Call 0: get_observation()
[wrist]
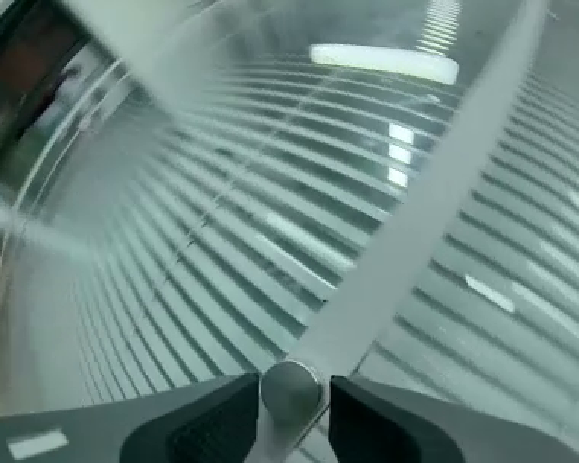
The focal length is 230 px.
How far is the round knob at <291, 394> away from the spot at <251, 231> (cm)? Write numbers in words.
fourteen centimetres

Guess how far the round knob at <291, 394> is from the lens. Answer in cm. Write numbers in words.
nine centimetres

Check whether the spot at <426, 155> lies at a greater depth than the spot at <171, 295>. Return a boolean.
false

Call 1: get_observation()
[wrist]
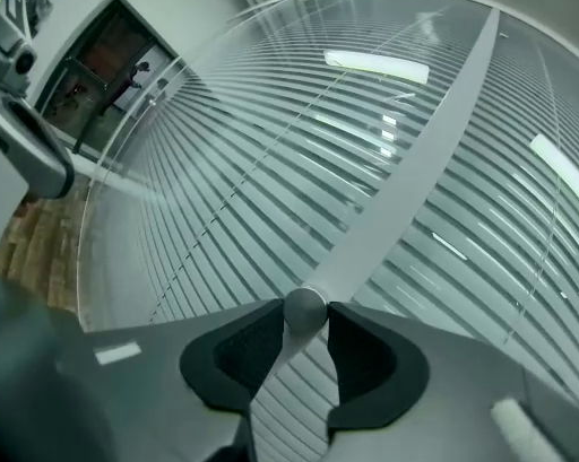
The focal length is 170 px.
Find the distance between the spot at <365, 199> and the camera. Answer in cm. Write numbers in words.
fifteen centimetres

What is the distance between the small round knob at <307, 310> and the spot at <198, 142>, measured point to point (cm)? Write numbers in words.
thirty-six centimetres

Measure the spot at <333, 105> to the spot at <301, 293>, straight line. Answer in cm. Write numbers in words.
twenty-three centimetres

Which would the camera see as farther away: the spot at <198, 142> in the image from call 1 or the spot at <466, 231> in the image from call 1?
the spot at <198, 142> in the image from call 1

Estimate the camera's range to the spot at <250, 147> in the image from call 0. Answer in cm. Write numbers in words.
twenty-five centimetres

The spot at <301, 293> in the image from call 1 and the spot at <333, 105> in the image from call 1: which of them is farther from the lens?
the spot at <333, 105> in the image from call 1

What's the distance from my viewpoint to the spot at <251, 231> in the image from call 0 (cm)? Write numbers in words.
twenty centimetres

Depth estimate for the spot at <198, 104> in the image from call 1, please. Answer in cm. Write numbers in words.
thirty-seven centimetres

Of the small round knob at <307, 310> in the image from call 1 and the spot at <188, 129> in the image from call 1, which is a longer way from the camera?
the spot at <188, 129> in the image from call 1

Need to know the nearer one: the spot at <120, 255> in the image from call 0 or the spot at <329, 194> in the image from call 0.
the spot at <329, 194> in the image from call 0

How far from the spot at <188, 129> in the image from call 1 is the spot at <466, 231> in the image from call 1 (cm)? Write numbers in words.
fifty-three centimetres

